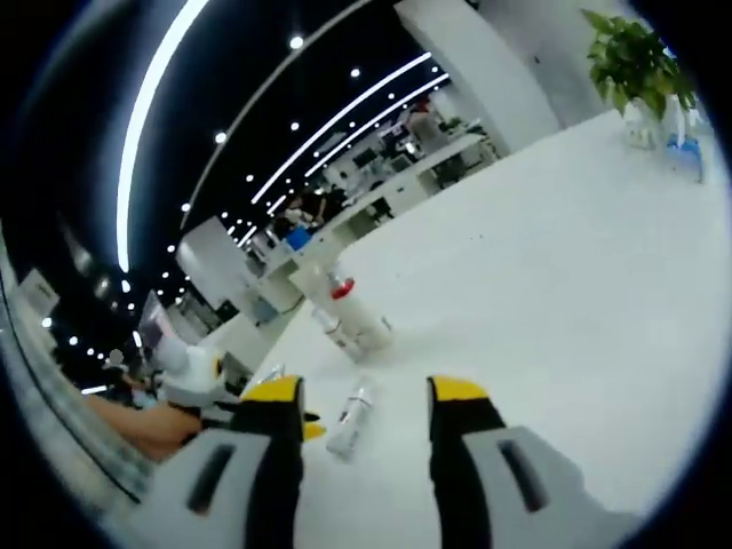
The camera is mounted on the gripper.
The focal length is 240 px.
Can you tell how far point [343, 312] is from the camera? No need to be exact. 0.37 meters
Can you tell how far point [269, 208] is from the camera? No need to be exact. 5.32 meters
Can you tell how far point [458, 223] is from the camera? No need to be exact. 0.61 meters
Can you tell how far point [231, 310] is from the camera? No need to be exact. 4.26 meters
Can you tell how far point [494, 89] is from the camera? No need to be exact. 1.59 meters
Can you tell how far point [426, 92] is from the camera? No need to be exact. 4.47 meters
